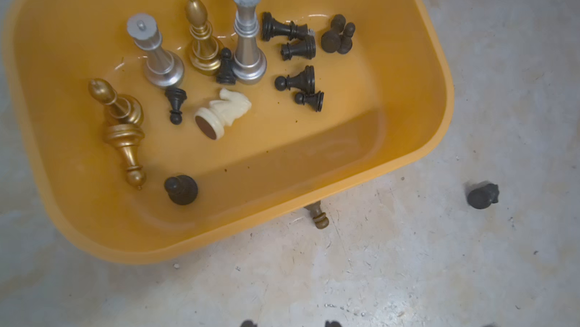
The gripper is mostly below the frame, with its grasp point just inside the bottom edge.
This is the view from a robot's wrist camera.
Query: how much further does the gripper need to advance to be level with the cream knight at pixel column 223, row 112
[A] 19 mm [B] 35 mm [C] 66 mm [D] 124 mm
Result: [D] 124 mm
Query: Would you need to slide right to line up with the cream knight at pixel column 223, row 112?
[A] Yes [B] No
Result: [B] No
Query: State the lateral offset of the gold bishop at pixel column 201, row 34 with respect to the gripper tips.
[A] 56 mm left [B] 56 mm right
Result: [A] 56 mm left
Query: Gripper vs the gold bishop at pixel column 201, row 34 in the camera picture: move up or move down to point straight at it?
[A] down [B] up
Result: [B] up
Query: Along the gripper's forward direction, how far do the fingertips have left to the gold bishop at pixel column 201, row 34?
[A] 69 mm [B] 134 mm
Result: [B] 134 mm
